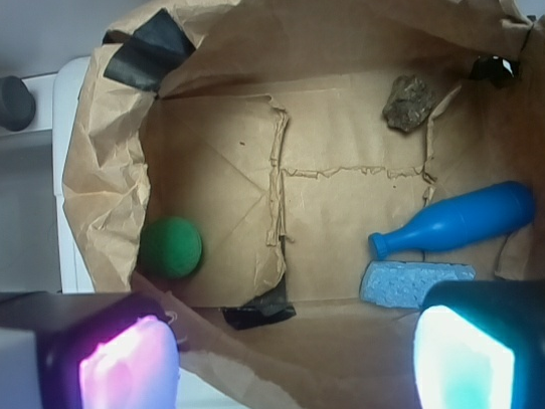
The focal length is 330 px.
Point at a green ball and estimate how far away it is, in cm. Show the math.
Position in the image: (171, 241)
Endpoints: (170, 217), (170, 277)
Apparent size = 277 - 217 = 60 px
Physical size ≈ 3.8 cm
Depth = focal length · physical size / apparent size = 330 · 3.8 / 60 = 20.9 cm
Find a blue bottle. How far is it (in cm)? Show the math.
Position in the image: (455, 222)
Endpoints: (370, 246), (533, 200)
Apparent size = √((533 - 370)² + (246 - 200)²) = 169 px
Physical size ≈ 11.2 cm
Depth = focal length · physical size / apparent size = 330 · 11.2 / 169 = 21.9 cm
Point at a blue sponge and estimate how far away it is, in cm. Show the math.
Position in the image: (392, 284)
Endpoints: (416, 308), (418, 263)
Apparent size = √((418 - 416)² + (308 - 263)²) = 45 px
Physical size ≈ 2.9 cm
Depth = focal length · physical size / apparent size = 330 · 2.9 / 45 = 21.3 cm
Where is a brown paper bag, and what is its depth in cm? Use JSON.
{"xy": [262, 142], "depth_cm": 23.9}
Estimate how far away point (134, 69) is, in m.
0.14
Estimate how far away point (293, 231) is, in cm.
23.6
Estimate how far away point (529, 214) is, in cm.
20.8
